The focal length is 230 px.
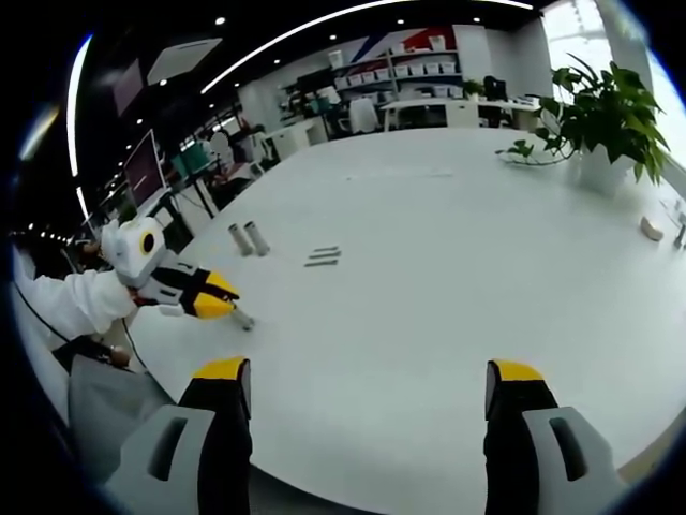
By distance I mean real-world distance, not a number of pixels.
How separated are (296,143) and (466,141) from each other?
3115mm

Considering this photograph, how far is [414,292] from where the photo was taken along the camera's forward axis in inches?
10.04

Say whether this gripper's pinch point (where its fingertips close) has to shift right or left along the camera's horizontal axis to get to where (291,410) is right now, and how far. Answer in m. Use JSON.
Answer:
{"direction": "left", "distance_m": 0.070}

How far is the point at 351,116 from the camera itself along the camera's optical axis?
348.0cm

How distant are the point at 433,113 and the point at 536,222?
4.160 meters

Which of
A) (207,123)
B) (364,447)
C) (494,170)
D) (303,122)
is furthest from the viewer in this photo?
(207,123)

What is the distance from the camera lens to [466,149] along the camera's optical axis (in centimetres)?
58.3

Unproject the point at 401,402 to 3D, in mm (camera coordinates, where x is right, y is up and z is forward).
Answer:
(37, -123, 167)

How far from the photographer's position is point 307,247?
1.229 feet

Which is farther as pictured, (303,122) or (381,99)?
(381,99)

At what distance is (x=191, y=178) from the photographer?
4.819ft

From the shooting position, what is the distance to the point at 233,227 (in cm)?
37.0

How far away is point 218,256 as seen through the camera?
0.438m

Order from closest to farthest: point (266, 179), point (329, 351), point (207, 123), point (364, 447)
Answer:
point (364, 447), point (329, 351), point (266, 179), point (207, 123)

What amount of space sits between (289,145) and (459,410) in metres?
3.724

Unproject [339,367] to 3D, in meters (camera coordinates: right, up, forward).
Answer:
(-0.019, -0.105, 0.207)

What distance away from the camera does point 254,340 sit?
0.253m

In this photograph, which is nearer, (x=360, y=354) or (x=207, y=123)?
(x=360, y=354)

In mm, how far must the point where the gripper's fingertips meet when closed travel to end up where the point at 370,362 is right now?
87

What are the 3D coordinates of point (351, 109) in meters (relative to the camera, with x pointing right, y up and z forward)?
(-0.132, 2.707, 3.396)

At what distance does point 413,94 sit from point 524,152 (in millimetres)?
5042

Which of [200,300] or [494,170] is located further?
[494,170]

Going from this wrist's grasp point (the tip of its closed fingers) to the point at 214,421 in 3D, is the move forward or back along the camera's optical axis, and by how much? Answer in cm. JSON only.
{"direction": "back", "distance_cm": 8.6}

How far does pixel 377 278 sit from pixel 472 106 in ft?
9.515

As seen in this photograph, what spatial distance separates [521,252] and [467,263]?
86mm

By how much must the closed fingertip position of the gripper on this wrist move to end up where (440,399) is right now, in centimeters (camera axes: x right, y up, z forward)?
(6.6, -5.7, 3.5)

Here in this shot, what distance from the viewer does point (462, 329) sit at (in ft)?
0.668
